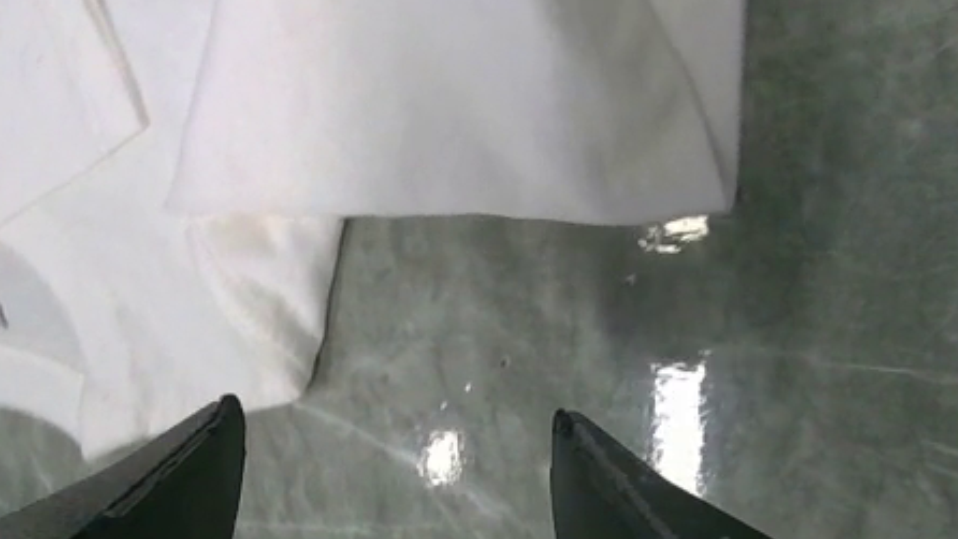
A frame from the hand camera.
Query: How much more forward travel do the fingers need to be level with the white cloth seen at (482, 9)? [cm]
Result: 11.9
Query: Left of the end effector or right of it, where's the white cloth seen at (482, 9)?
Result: right
